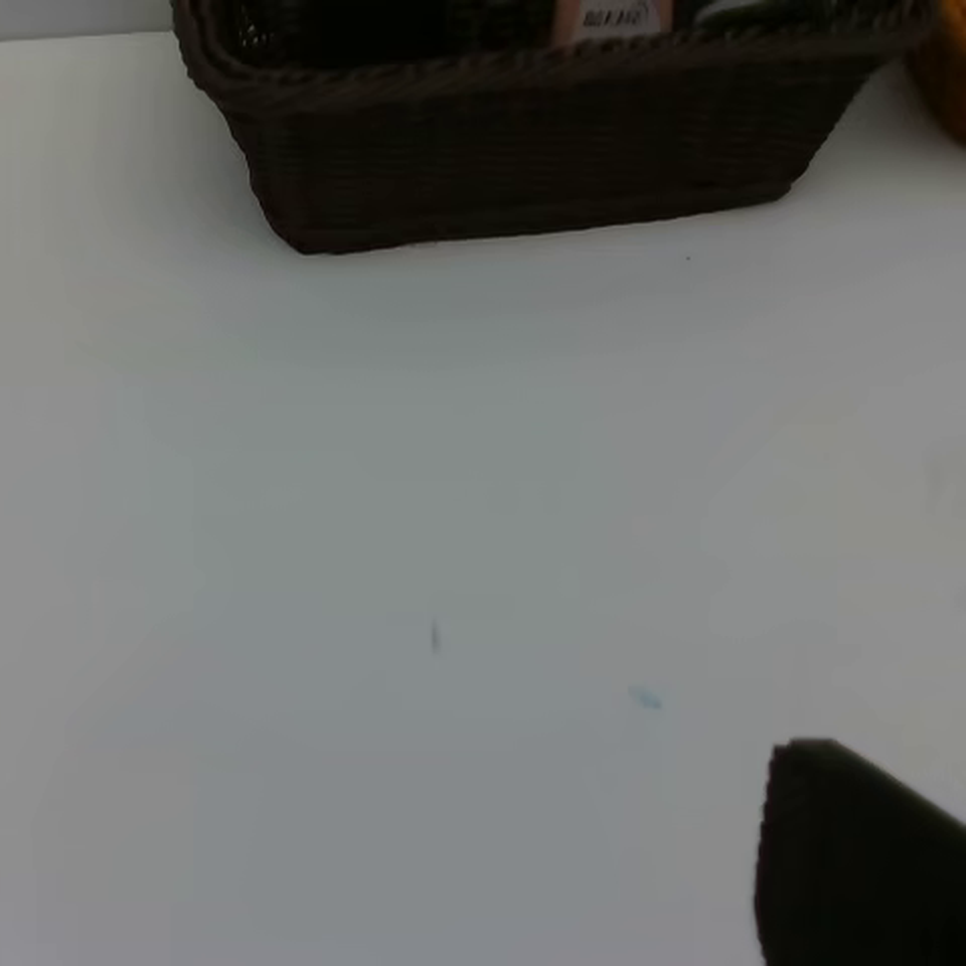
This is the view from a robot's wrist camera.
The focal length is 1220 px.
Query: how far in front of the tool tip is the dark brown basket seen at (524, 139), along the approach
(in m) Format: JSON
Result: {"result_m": 0.403}
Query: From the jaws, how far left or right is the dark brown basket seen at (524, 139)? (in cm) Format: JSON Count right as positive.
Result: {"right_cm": 7.5}
